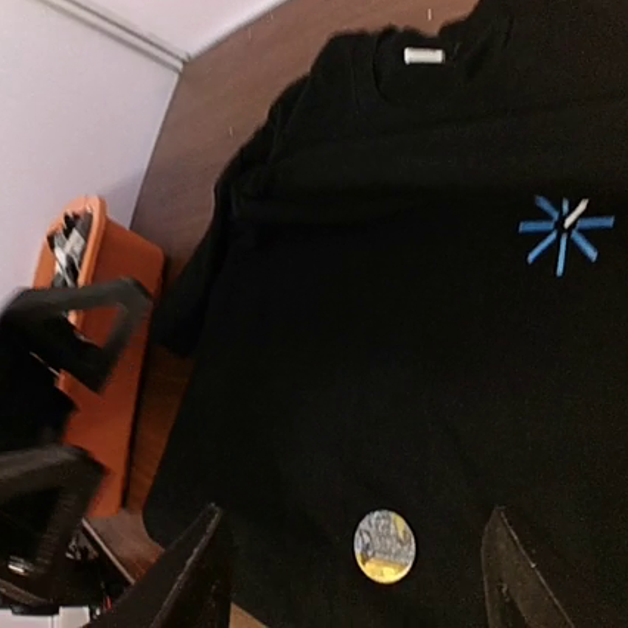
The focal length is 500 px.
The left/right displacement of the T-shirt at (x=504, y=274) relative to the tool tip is 3 in to the right.
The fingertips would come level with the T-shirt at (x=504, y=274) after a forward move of 7 in.
